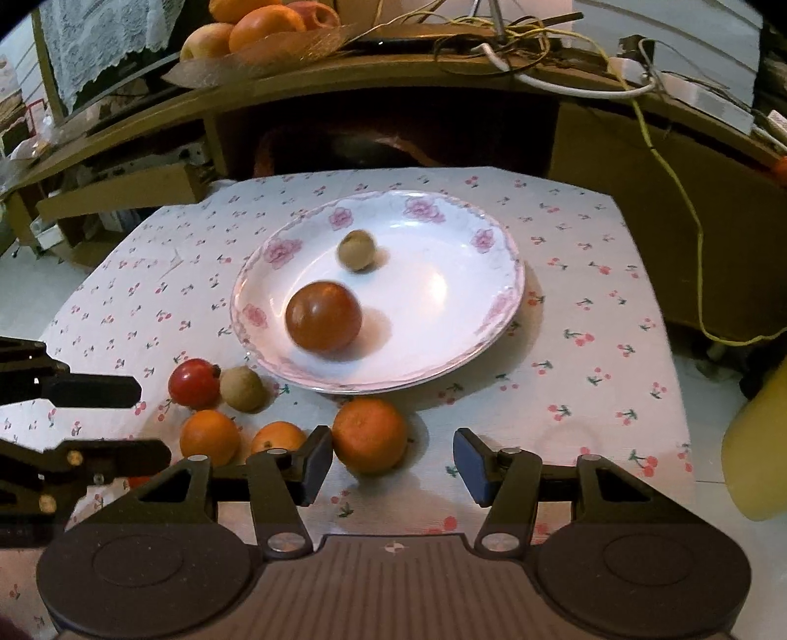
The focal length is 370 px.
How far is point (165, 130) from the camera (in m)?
0.429
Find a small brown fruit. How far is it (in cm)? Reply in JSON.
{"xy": [356, 249], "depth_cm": 23.7}
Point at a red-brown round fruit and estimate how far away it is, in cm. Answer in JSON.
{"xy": [324, 316], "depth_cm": 19.2}
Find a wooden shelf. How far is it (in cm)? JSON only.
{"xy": [442, 79], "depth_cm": 27.2}
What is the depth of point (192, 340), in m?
0.240
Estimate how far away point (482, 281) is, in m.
0.222
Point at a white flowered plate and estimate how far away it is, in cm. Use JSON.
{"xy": [442, 315], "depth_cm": 21.9}
